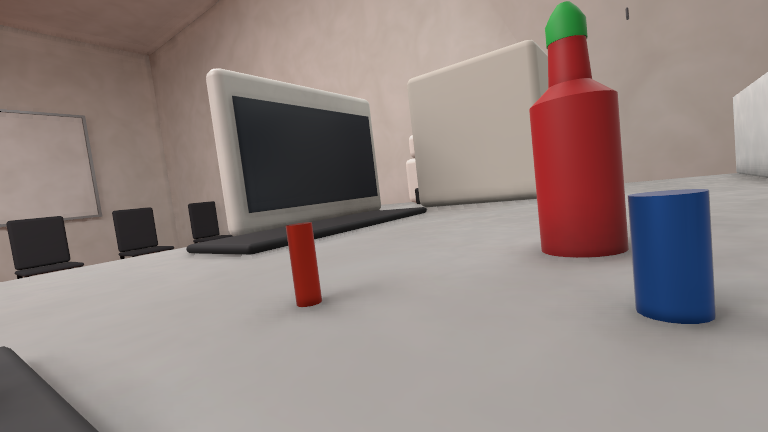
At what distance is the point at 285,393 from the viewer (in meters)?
0.12

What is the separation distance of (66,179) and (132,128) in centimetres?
115.6

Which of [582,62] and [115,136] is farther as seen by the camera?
[115,136]

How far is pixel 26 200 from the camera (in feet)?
14.61

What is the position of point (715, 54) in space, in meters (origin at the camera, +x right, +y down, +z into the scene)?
(1.762, -0.859, 1.904)

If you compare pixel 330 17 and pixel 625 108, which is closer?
pixel 625 108

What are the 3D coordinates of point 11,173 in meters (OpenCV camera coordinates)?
(-4.535, -0.517, 4.360)

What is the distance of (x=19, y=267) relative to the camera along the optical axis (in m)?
3.47

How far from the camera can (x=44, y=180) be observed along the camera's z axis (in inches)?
180.90

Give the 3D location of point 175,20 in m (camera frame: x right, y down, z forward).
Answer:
(-2.761, -2.589, 4.743)

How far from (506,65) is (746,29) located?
6.280 ft

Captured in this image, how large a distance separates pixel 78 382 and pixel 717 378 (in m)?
0.23

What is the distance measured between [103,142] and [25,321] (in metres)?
6.27

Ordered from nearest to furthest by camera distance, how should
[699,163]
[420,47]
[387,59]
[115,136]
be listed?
[699,163]
[420,47]
[387,59]
[115,136]

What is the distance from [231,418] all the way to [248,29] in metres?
4.86

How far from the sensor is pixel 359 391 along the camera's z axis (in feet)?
0.39

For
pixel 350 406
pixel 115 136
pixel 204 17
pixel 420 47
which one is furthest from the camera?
pixel 115 136

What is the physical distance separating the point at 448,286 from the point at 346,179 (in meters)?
0.82

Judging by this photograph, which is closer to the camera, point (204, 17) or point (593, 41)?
point (593, 41)

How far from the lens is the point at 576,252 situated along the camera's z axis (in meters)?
0.26

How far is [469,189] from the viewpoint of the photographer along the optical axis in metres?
0.96

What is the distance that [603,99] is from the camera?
246mm

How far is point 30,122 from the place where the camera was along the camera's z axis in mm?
4518
